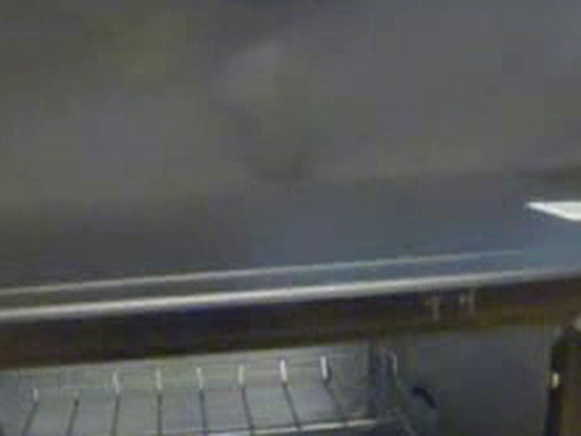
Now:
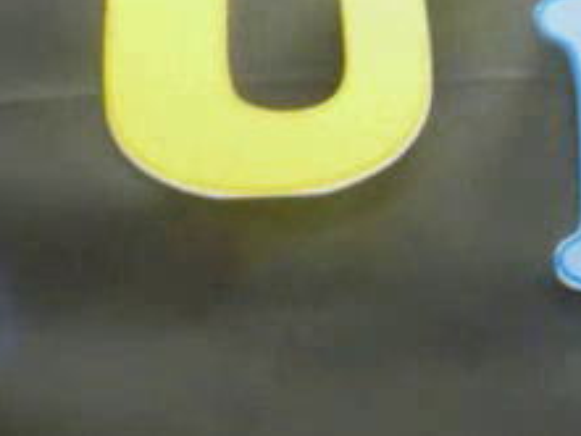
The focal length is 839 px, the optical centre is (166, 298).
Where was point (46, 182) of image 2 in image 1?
out of view
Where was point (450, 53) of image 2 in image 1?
out of view
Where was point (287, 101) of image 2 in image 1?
out of view
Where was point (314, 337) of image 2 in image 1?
out of view
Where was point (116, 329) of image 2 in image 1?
out of view
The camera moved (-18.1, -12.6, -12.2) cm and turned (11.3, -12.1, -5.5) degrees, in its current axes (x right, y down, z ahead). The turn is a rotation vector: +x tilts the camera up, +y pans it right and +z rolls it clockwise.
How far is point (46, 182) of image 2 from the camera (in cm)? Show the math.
In image 1: out of view, so can't triangulate
Depth by eye: about 77.2 cm
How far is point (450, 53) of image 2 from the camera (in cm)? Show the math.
In image 1: out of view, so can't triangulate
Depth by eye: about 72.9 cm
